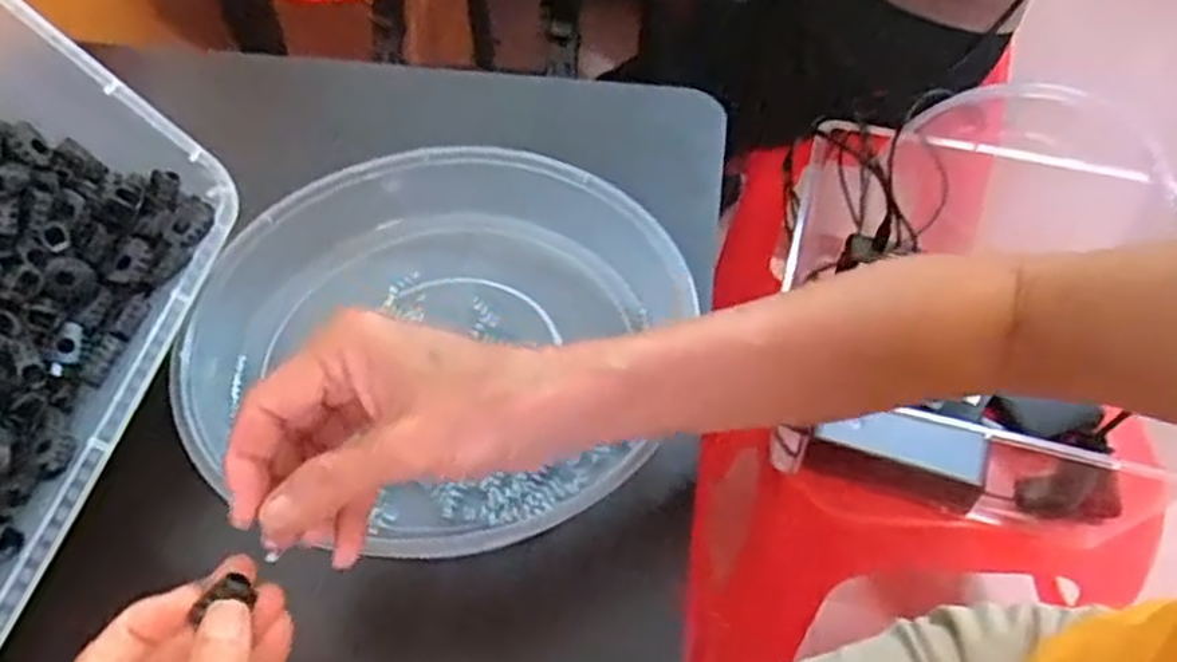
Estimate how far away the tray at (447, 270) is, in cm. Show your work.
Endpoints: (185, 320), (691, 317)
Real size ~ 24.8 cm
Apparent size = sqrt((691 - 185)**2 + (320 - 317)**2) = 506 px
Focal length ~ 900 px
Distance = focal length * real size / apparent size = 900 * 24.8 / 506 = 44.1 cm
